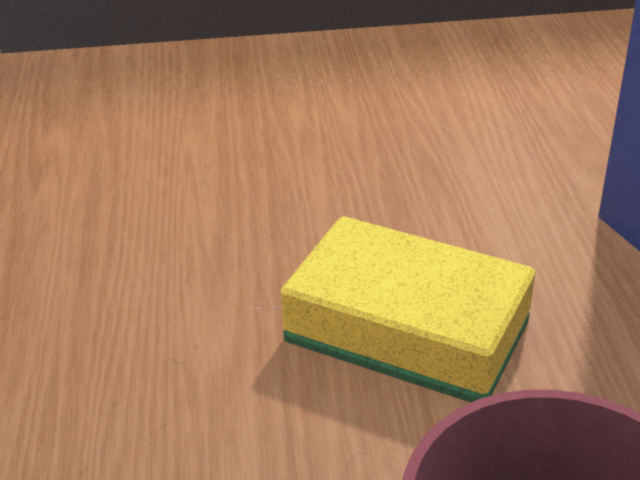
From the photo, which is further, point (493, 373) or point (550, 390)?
point (493, 373)

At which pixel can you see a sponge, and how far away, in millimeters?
[409,308], 418 millimeters

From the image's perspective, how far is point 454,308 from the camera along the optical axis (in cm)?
41.7

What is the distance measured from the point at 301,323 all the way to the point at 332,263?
3.0 cm

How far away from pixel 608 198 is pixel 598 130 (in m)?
0.092

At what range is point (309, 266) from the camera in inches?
17.38

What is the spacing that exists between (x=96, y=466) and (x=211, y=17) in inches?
22.67

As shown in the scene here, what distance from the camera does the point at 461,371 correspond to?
0.408 meters

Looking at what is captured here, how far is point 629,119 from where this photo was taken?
1.559ft

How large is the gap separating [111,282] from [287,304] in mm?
100

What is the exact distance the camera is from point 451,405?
41.6 centimetres

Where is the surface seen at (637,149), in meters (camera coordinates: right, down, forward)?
(0.148, -0.042, 0.476)

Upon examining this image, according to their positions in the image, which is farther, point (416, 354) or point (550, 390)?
point (416, 354)

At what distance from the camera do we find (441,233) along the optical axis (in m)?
0.510

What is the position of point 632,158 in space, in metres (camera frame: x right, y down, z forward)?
(0.147, -0.038, 0.481)

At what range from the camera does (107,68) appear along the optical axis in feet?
2.171

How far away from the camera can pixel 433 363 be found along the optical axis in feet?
1.353

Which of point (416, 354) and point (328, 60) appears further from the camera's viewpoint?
point (328, 60)
